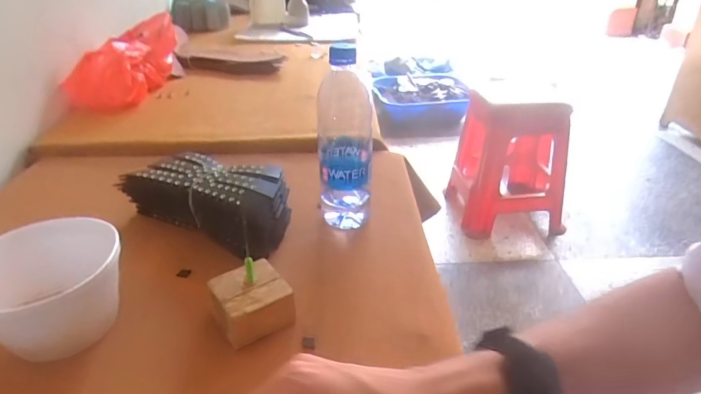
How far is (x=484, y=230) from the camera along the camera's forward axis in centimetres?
184.4

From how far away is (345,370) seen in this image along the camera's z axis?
270 millimetres

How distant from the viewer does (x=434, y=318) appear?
0.445 metres

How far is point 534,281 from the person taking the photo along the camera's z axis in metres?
1.633

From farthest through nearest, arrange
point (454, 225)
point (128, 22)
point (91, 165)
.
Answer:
point (454, 225) > point (128, 22) > point (91, 165)

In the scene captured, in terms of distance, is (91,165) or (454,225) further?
(454,225)

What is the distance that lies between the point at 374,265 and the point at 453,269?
1217mm

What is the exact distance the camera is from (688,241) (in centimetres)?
185.4

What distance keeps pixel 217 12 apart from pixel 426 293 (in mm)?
1551

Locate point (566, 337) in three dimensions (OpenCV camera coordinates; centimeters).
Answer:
(14.4, 9.4, 30.5)

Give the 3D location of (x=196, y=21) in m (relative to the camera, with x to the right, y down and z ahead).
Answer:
(-0.549, -0.628, 1.636)

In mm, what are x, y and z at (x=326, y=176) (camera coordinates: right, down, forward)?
(-28, -25, 544)

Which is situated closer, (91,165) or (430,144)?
(91,165)

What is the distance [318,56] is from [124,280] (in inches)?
41.50

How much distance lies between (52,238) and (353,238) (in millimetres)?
317

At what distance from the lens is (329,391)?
0.255 meters

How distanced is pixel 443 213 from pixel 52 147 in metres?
1.545

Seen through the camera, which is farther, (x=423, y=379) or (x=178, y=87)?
(x=178, y=87)

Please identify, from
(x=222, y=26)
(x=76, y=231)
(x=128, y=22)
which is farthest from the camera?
(x=222, y=26)

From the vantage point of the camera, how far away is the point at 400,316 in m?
0.454

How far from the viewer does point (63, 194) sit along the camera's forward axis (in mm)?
656

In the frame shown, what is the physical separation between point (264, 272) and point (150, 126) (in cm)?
56.8

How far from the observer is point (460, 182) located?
210.0 centimetres
